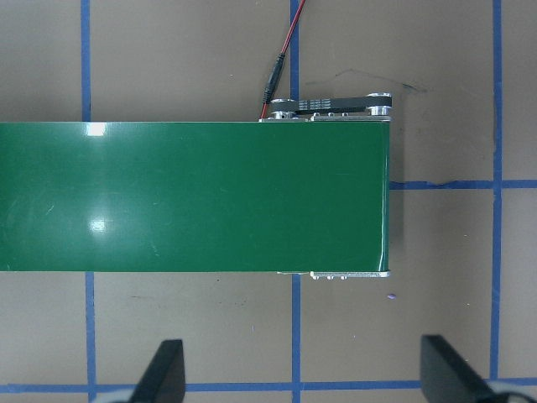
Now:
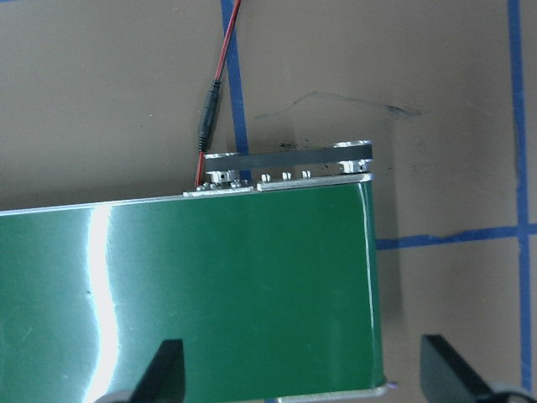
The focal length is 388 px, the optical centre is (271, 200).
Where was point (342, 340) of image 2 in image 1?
[360, 234]
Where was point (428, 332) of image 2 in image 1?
[422, 257]
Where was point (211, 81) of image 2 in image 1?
[277, 54]
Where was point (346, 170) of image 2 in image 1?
[372, 113]
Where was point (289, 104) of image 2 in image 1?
[331, 76]
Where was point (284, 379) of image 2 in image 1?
[316, 260]
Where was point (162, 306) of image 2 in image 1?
[234, 198]
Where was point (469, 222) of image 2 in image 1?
[457, 174]
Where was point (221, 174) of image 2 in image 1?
[282, 114]
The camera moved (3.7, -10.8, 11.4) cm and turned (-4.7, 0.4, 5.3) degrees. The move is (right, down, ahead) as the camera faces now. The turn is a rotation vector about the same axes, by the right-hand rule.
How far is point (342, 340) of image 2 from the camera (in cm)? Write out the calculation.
Same point in image 1: (360, 234)
Lens distortion: small
With the camera's turn undone = (360, 234) rotated by (4.7, -0.4, -5.3) degrees = (358, 194)
Shift in y = 194 − 340 = -146 px
Pixels from centre = 194 − 200 = -6 px
Depth = (focal length × move down − pixels from centre × move ahead) ÷ shift = (388 × (-10.8) − (-6) × 11.4) ÷ (-146) = (-4190.4 − (-68.4)) ÷ (-146) = -4122 ÷ (-146) = 28.2 cm
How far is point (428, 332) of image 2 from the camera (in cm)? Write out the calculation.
Same point in image 1: (422, 257)
Lens distortion: small
With the camera's turn undone = (422, 257) rotated by (4.7, -0.4, -5.3) degrees = (421, 211)
Shift in y = 211 − 332 = -121 px
Pixels from centre = 211 − 200 = 11 px
Depth = (focal length × move down − pixels from centre × move ahead) ÷ shift = (388 × (-10.8) − 11 × 11.4) ÷ (-121) = (-4190.4 − 125.4) ÷ (-121) = -4315.8 ÷ (-121) = 35.7 cm
